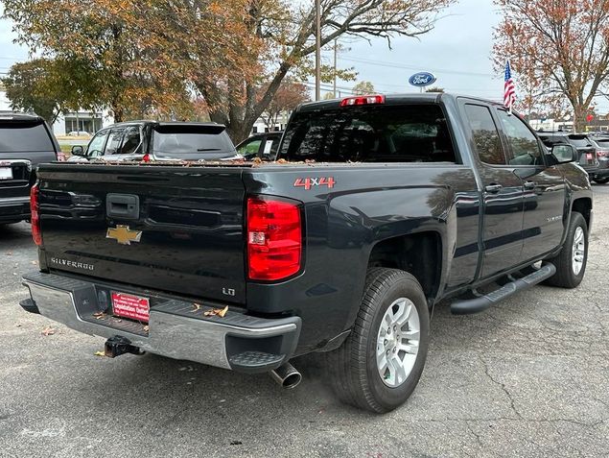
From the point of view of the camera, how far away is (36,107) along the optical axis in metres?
50.3

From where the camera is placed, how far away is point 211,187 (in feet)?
8.65

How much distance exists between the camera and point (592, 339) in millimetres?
4528

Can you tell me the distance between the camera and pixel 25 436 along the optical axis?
304cm

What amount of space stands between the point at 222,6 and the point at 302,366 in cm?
1280

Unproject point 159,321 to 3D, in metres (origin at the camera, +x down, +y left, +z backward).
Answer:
(0.45, 0.70, -2.70)

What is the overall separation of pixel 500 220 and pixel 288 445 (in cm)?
239

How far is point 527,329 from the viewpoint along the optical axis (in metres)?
4.78

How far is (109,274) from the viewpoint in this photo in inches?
125

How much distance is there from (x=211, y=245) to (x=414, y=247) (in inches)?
59.8

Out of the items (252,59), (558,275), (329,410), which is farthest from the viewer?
(252,59)

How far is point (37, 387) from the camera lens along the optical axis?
12.0 feet

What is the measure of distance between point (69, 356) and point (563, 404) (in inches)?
135

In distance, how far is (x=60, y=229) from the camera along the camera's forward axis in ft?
11.2

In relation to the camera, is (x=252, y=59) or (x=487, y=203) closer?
(x=487, y=203)

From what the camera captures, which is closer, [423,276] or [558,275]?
[423,276]

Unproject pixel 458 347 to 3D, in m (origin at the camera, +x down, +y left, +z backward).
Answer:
(0.93, -1.21, -4.39)

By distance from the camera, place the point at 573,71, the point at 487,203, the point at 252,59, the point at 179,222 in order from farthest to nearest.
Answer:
the point at 573,71 → the point at 252,59 → the point at 487,203 → the point at 179,222

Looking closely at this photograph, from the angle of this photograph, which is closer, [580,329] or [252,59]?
[580,329]

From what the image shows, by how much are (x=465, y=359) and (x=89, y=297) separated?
2661 mm

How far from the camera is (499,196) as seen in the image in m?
4.22

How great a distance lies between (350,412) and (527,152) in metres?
3.00

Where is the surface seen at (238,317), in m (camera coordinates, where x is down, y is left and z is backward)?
(0.41, 0.31, -2.60)
